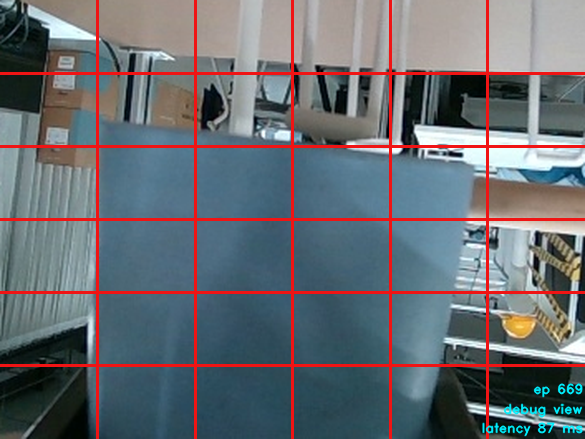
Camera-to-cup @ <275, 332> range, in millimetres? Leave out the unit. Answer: 114
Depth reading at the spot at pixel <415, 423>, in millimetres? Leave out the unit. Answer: 124
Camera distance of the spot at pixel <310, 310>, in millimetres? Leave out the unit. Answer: 113
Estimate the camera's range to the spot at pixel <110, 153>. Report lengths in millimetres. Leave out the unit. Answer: 110
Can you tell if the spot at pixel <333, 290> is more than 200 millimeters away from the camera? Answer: no
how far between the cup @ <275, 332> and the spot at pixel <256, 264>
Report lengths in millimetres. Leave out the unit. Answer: 13
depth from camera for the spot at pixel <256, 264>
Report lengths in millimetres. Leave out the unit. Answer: 110
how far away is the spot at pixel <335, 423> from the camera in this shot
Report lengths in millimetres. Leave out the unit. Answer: 119
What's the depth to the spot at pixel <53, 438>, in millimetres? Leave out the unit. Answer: 126
